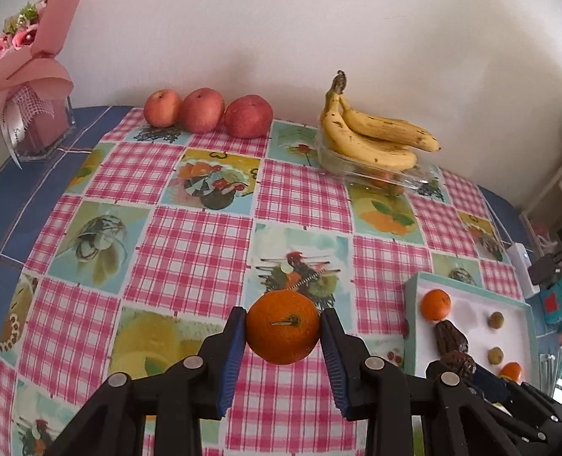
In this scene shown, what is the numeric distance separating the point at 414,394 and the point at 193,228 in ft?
0.90

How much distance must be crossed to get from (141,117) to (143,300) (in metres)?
0.37

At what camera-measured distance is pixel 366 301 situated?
0.27m

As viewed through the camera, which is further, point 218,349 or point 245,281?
point 245,281

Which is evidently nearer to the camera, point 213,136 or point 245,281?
point 245,281

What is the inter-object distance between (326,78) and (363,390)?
0.47m

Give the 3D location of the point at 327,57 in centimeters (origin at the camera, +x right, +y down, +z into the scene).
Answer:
(8.0, -29.7, 37.0)

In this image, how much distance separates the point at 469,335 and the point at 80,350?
467 millimetres

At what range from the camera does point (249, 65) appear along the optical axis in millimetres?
391

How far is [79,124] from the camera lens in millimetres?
383

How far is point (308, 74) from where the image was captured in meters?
0.40

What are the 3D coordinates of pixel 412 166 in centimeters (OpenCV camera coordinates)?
(21.0, -10.2, 36.7)

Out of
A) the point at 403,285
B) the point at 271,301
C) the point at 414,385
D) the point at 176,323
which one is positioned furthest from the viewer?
the point at 403,285

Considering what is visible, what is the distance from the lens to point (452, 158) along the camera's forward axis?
0.48m

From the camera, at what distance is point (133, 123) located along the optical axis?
40.3cm

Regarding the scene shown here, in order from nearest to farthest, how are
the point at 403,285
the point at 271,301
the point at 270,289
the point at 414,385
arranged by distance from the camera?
the point at 414,385 < the point at 271,301 < the point at 270,289 < the point at 403,285

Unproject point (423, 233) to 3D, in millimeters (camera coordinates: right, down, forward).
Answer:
(215, 5, 345)

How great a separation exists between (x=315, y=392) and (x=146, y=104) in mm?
483

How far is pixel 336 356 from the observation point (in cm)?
8.5

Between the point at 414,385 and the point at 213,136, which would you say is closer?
the point at 414,385

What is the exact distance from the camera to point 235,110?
37.2 cm

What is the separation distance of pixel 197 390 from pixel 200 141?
0.39 meters

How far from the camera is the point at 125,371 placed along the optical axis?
0.18 meters
